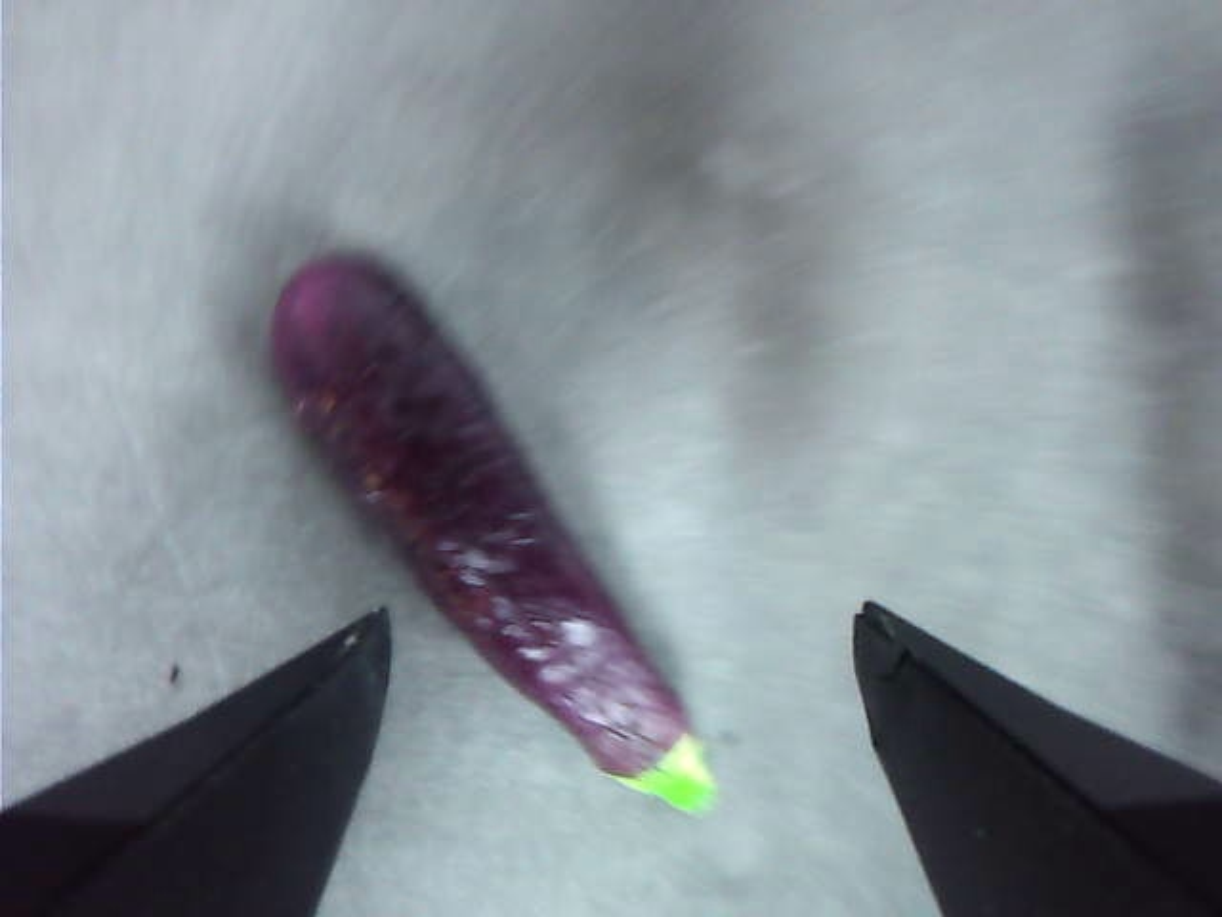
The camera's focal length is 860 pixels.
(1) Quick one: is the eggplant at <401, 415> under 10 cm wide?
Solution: Yes
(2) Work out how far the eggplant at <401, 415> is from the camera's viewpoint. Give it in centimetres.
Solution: The eggplant at <401, 415> sits about 21.1 cm away.
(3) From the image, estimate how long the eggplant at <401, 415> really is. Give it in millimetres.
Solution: I make the eggplant at <401, 415> about 178 mm.
